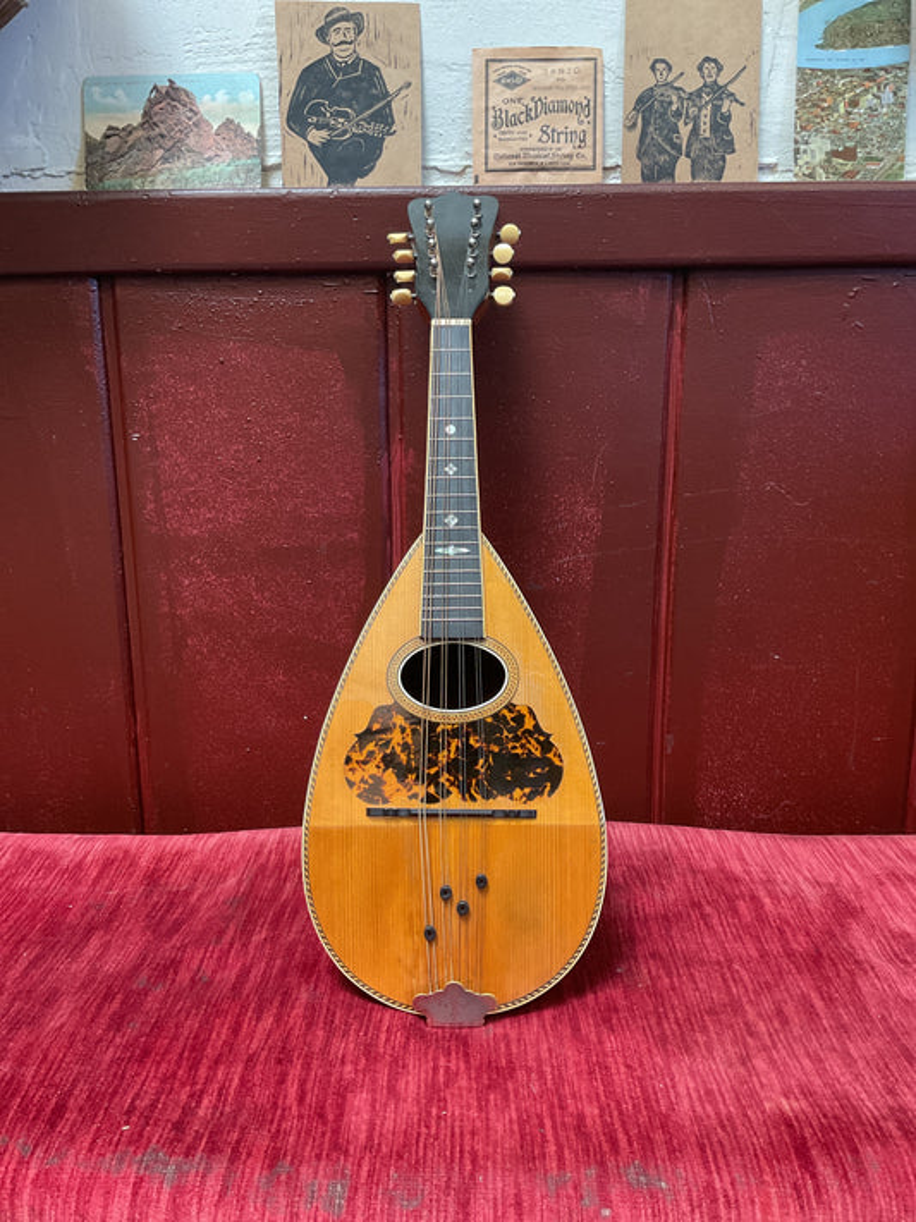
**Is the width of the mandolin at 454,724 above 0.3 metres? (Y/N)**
N

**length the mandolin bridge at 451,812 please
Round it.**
0.12 metres

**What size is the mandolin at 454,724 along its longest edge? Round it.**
0.57 metres

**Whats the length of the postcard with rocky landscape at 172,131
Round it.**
0.14 metres

